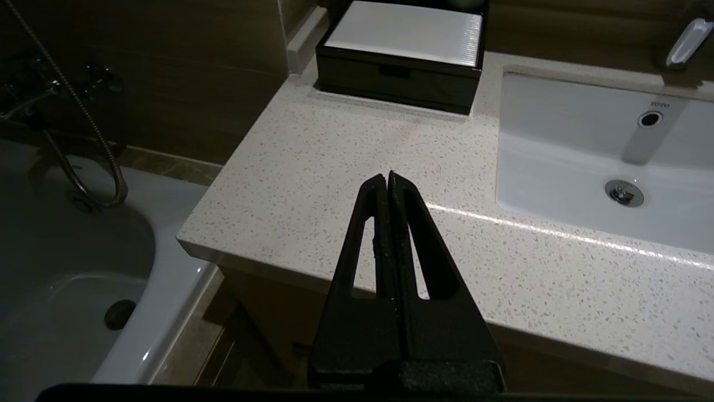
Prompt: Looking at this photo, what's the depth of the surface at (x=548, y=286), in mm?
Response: The surface at (x=548, y=286) sits about 334 millimetres away.

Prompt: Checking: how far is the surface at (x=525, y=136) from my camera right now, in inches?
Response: That's 25.0 inches.

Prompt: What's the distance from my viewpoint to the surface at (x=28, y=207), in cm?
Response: The camera is 83.5 centimetres from the surface at (x=28, y=207).

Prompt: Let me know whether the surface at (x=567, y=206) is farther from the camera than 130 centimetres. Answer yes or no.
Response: no

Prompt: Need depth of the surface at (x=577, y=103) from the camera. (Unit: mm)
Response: Around 578 millimetres.

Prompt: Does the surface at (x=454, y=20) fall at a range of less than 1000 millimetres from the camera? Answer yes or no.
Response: yes

